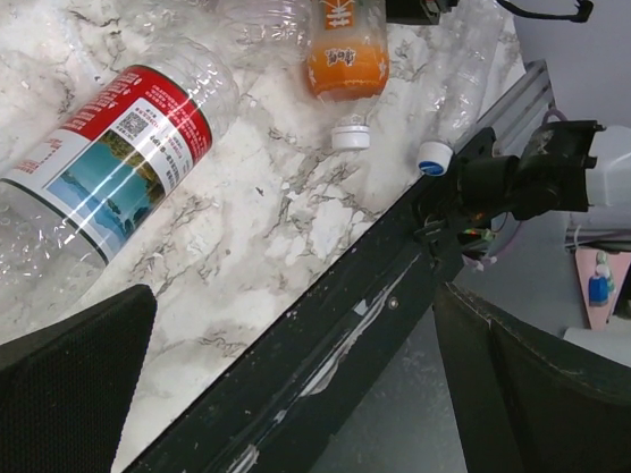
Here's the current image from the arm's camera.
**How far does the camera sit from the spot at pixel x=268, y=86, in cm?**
About 38cm

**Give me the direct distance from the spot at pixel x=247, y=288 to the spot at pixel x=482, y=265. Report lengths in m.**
About 0.35m

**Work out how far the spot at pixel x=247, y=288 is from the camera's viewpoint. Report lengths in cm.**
About 37cm

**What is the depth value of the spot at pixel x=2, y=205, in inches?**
About 10in

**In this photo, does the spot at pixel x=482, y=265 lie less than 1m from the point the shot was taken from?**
Yes

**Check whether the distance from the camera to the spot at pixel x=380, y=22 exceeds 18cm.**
Yes

